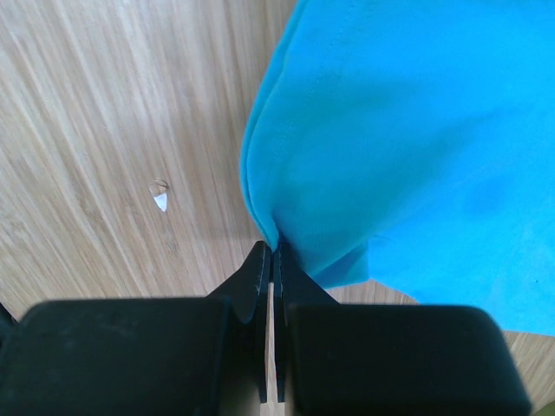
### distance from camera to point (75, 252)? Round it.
15 centimeters

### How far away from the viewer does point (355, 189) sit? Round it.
14 centimeters

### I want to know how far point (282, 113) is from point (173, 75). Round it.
4 centimeters

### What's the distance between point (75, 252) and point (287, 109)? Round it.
12 centimeters

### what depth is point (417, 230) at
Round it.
16 centimeters

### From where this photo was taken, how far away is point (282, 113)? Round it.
12 centimeters

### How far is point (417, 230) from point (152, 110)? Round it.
13 centimeters

